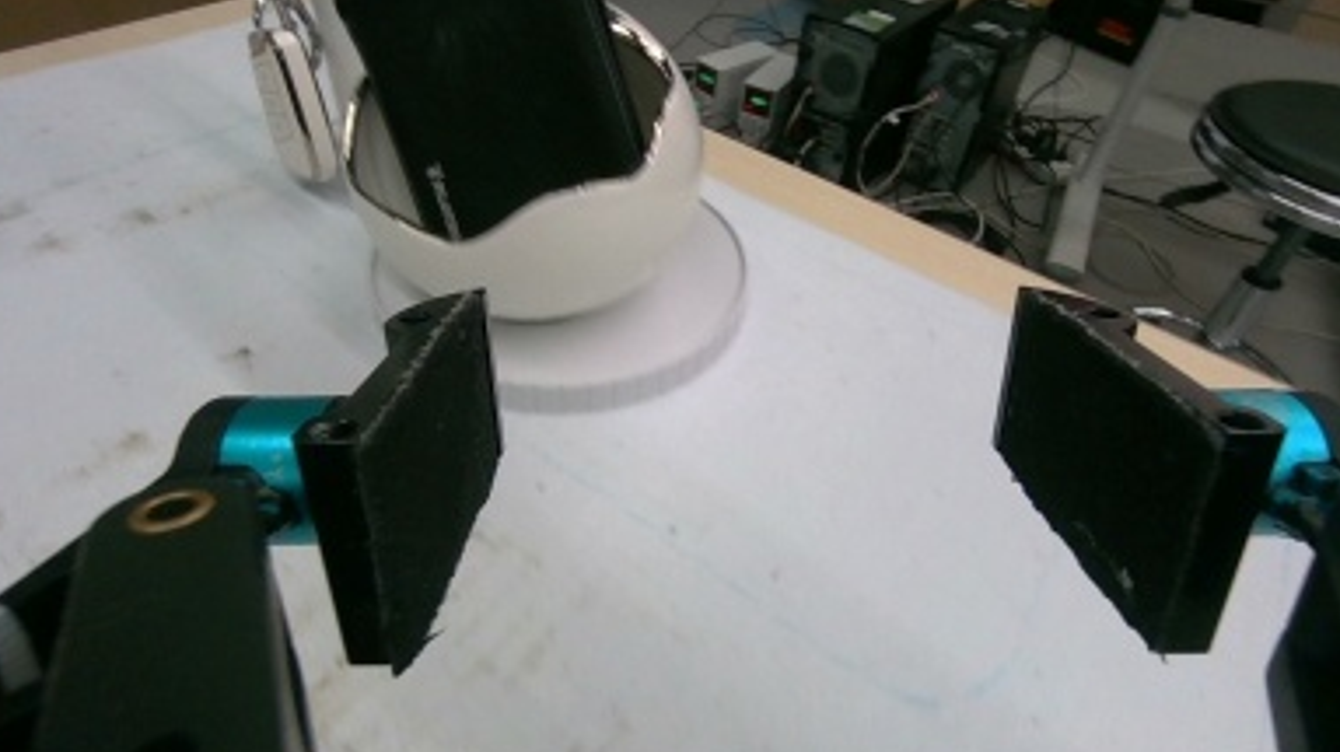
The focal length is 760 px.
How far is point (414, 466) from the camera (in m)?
0.084
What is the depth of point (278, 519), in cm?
7.9
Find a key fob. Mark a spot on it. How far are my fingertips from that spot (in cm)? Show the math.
Where the fingertips would meet: at (748, 438), depth ≈ 11.2 cm
Key fob: at (288, 92), depth ≈ 34.0 cm
Forward = object depth − fingertip depth = 34.0 − 11.2 = 22.8 cm
Right of the fingertips ≈ -18.8 cm
Down from the fingertips ≈ -13.9 cm
Distance = √(forward² + right² + down²) = √(22.8² + (-18.8)² + (-13.9)²) = 32.7 cm
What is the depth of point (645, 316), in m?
0.318
